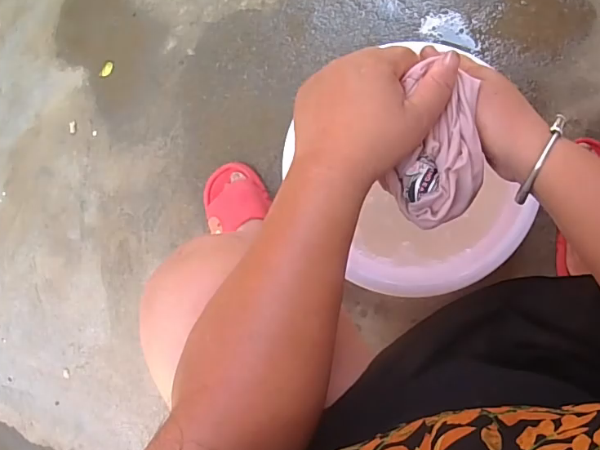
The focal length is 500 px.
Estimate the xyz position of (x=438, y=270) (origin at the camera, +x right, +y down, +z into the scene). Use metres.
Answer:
(0.191, 0.062, 0.678)

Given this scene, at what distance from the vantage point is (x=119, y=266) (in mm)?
872

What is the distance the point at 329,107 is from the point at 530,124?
135 mm

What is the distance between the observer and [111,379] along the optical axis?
86.5cm

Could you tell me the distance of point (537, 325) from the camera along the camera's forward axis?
0.42m

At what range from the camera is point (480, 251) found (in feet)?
2.25

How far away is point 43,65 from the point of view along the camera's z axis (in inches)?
36.28

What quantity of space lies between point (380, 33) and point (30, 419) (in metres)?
1.03

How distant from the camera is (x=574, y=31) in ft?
2.41

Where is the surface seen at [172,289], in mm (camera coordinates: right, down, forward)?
(-89, 42, 338)

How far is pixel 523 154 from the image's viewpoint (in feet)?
1.03

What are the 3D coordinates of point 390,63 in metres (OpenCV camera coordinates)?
(0.055, -0.106, 0.312)

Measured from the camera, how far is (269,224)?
0.31m

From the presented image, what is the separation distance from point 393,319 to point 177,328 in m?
0.50

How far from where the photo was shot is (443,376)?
0.39 meters
